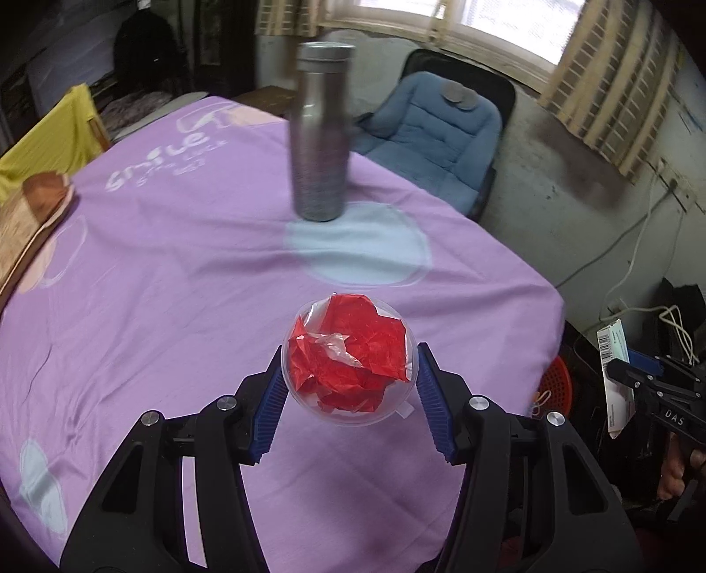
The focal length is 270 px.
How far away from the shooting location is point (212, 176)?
1.182ft

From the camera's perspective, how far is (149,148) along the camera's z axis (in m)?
0.411

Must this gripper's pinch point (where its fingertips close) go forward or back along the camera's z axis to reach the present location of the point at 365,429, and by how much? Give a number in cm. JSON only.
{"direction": "forward", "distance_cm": 7.6}

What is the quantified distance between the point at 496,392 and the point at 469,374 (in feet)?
0.118

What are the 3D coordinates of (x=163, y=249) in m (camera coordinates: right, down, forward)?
(-0.236, -0.042, 0.277)

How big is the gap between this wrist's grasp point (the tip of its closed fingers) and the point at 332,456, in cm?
12.5

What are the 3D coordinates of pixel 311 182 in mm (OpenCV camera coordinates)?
(-46, -109, 278)

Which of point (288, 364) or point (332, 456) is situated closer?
point (288, 364)

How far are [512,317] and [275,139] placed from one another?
1.497 ft

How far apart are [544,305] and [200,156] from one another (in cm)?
58.8

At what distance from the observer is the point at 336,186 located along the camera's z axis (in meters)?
0.292

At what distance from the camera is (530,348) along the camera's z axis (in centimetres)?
25.5

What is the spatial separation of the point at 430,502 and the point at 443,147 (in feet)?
3.329

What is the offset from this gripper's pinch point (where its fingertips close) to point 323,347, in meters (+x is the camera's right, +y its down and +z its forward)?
(-0.011, -0.011, -0.032)

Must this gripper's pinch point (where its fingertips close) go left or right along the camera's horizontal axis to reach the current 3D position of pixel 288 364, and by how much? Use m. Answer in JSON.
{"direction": "left", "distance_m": 0.025}

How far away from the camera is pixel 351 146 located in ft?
0.878

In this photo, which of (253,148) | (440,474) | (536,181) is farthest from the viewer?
(536,181)

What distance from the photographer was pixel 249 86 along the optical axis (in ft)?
4.286

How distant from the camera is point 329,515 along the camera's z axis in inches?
6.33

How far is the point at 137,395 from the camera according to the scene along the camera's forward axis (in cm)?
18.7

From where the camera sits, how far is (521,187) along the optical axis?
87.4cm

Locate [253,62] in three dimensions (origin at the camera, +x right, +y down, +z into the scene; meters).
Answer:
(-0.626, -1.376, 1.190)

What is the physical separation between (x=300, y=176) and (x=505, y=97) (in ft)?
2.808

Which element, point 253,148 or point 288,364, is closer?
point 288,364

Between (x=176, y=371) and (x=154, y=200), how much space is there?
279 millimetres

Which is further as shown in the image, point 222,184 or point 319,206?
point 222,184

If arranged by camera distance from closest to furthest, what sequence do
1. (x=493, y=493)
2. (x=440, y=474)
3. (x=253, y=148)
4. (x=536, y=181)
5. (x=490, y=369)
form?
(x=493, y=493) → (x=440, y=474) → (x=490, y=369) → (x=253, y=148) → (x=536, y=181)
